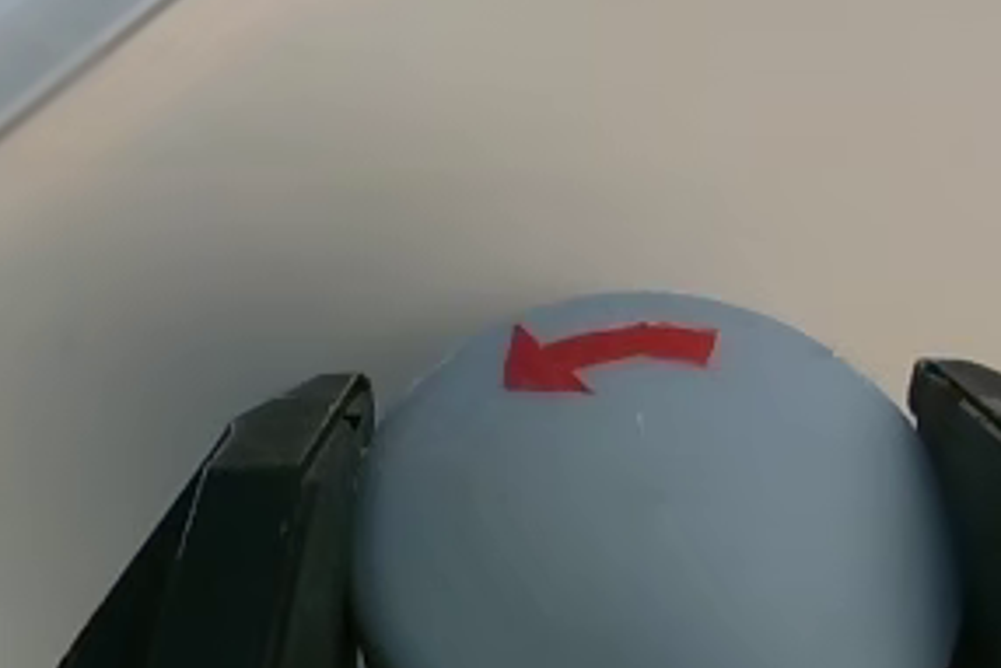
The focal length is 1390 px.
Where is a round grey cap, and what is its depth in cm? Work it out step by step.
Pixel: (659, 589)
Endpoints: (361, 533), (957, 618)
Size in pixels = √((957 - 361)² + (618 - 533)²) = 602 px
Physical size ≈ 4.8 cm
Depth = focal length × physical size / size in pixels = 1390 × 4.8 / 602 = 11.1 cm
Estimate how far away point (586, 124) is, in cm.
18.3
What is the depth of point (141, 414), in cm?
16.4
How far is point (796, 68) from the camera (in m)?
0.19
